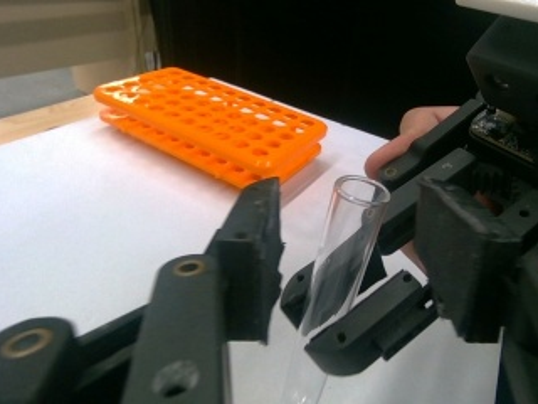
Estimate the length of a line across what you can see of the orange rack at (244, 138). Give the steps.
True size: about 24.7 cm
Edge pixels: (102, 85), (305, 163)
Size in the image = sqrt((305 - 102)^2 + (163 - 85)^2) = 217 px
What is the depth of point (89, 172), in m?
0.358
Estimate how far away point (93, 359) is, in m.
0.064
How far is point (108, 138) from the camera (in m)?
0.412
